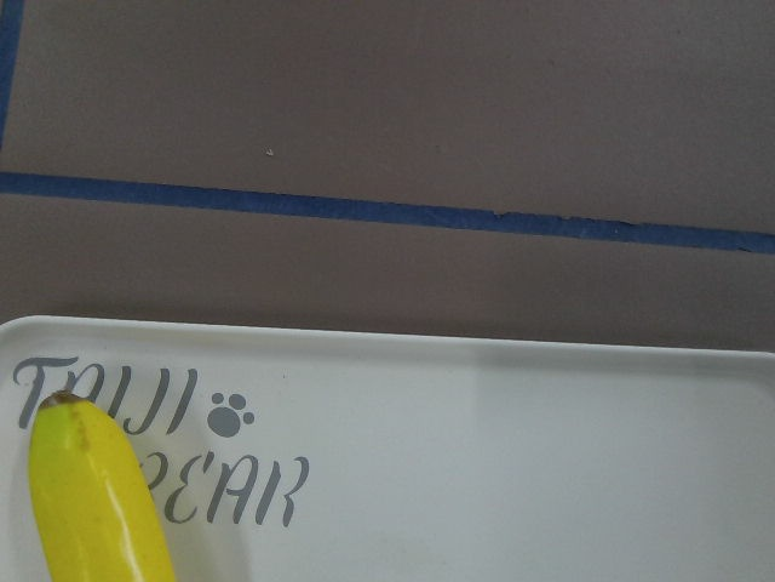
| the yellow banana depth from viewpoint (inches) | 8 |
